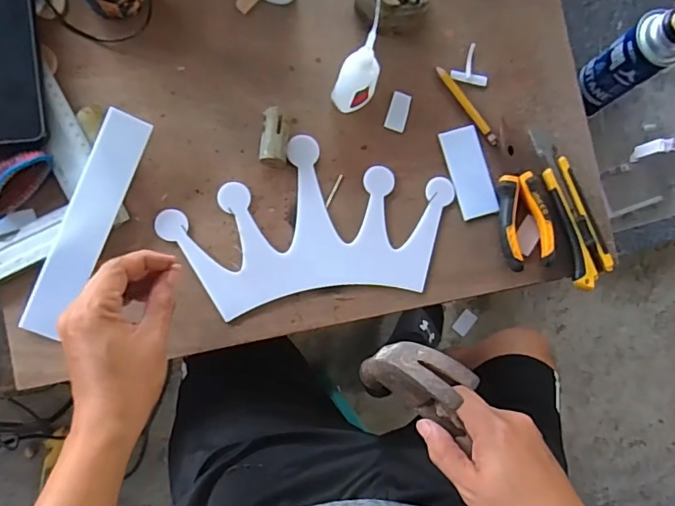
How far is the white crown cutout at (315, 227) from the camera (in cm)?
50.4
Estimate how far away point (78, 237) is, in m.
0.461
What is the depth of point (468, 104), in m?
0.527
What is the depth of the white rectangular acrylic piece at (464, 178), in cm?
53.1
